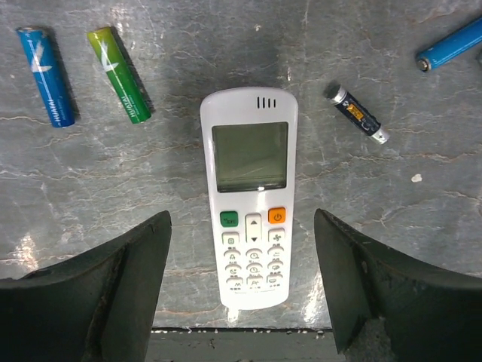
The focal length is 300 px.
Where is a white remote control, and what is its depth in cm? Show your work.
Position in the image: (248, 197)
Edge pixels: (210, 206), (294, 197)
Size in pixels = √((294 − 210)² + (206 − 197)²) = 84 px
True size ≈ 4.5 cm
Distance from the camera = focal length × true size ÷ size in pixels = 300 × 4.5 ÷ 84 = 16.1 cm
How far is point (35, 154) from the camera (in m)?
0.155
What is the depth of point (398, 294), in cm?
6.7
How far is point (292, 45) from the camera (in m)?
0.143
